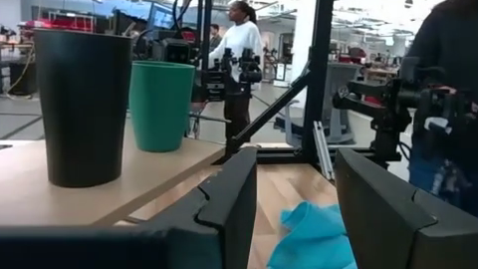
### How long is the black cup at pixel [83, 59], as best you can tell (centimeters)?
Tip to tip, the black cup at pixel [83, 59] measures about 13 centimeters.

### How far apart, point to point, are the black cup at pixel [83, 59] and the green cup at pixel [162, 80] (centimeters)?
The segment joining the black cup at pixel [83, 59] and the green cup at pixel [162, 80] has a length of 11 centimeters.

